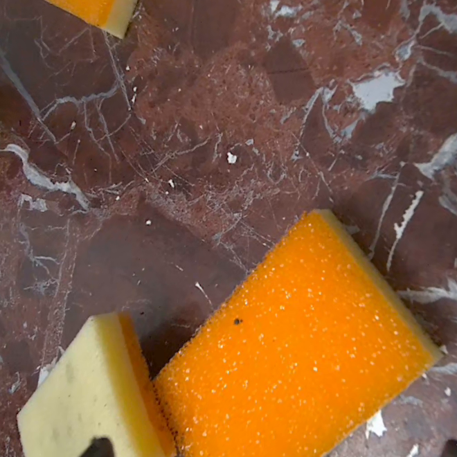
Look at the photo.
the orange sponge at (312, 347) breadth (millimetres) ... 68
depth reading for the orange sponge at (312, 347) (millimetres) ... 178
